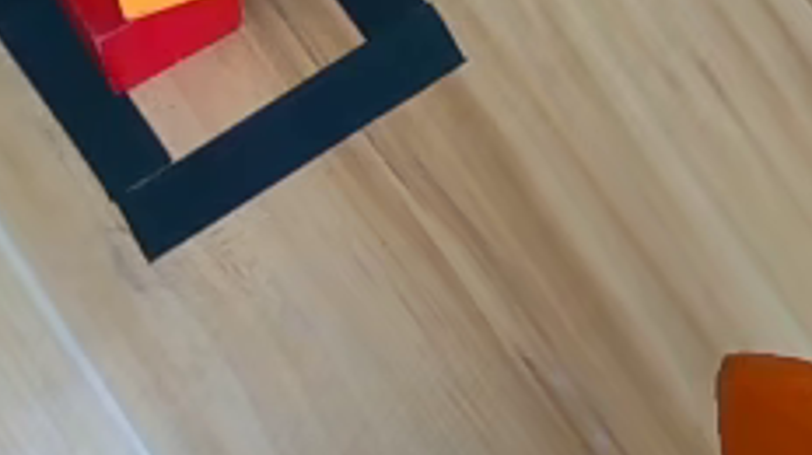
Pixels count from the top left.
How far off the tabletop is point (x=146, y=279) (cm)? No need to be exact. 0
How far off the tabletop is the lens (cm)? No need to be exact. 36
